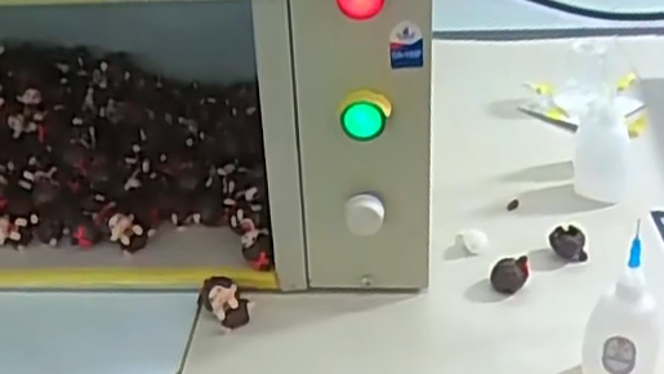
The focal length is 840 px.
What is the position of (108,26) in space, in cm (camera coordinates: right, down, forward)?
(-20.4, -14.7, 77.4)

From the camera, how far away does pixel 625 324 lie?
48.4 cm

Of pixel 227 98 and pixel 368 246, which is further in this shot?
pixel 227 98

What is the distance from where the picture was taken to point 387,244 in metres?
0.579

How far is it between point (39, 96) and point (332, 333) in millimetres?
379

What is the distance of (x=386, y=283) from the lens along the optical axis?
1.964 feet

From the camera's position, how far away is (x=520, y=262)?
60.2cm

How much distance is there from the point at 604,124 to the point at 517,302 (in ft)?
0.633

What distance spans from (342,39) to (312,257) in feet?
0.526

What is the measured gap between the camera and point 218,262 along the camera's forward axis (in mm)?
616

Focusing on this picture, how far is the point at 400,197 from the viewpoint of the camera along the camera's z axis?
563 mm

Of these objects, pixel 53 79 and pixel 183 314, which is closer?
pixel 183 314

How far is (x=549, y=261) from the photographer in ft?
2.075

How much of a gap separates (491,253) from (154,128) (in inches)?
12.05

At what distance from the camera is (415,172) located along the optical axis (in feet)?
1.823

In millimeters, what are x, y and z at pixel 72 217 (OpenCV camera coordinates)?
(-201, 23, 656)

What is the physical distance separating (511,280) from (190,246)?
0.793ft

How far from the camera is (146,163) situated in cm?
68.9

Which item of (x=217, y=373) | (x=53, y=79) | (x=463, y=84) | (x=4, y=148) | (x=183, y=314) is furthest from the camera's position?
(x=463, y=84)

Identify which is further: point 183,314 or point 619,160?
point 619,160

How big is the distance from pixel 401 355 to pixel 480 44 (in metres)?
0.559

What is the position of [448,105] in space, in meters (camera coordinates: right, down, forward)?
(0.118, -0.083, 0.847)

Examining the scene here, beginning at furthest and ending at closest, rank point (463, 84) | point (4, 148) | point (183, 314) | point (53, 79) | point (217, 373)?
point (463, 84) > point (53, 79) > point (4, 148) > point (183, 314) > point (217, 373)
